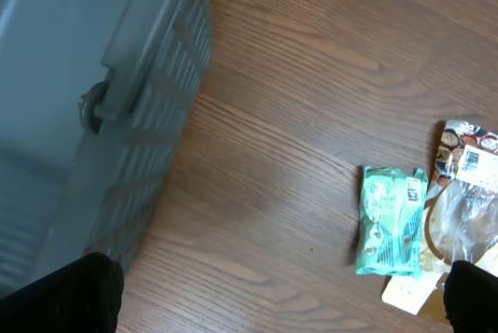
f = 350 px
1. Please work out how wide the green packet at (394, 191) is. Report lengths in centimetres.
7.1 cm
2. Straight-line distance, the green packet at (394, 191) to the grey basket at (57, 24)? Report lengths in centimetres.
41.5 cm
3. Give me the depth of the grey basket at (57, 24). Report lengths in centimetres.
38.1 cm
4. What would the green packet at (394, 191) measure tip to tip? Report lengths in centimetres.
11.4 cm
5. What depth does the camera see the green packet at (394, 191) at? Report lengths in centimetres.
39.0 cm
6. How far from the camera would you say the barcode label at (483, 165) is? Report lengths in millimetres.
383 mm
